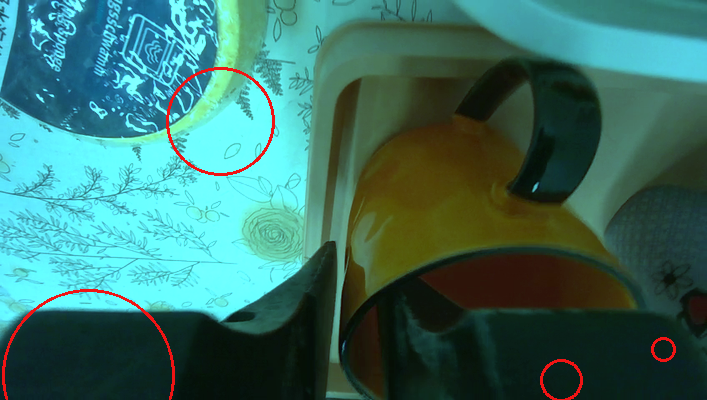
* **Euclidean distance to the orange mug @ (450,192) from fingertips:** 5.7 cm
